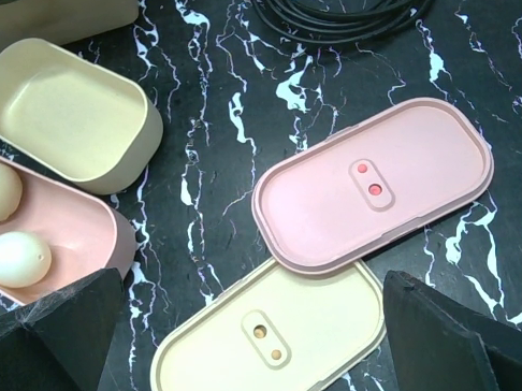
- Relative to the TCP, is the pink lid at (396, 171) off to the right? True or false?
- true
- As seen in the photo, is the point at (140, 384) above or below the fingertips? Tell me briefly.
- The point at (140, 384) appears below the fingertips in the photo.
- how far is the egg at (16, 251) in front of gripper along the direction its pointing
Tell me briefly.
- Something like 14.4 cm.
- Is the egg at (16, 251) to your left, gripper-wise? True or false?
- true
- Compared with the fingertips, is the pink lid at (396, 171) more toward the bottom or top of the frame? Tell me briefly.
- The pink lid at (396, 171) is closer to the top edge than the fingertips.
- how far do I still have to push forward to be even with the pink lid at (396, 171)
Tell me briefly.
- I'd say 18.5 cm.
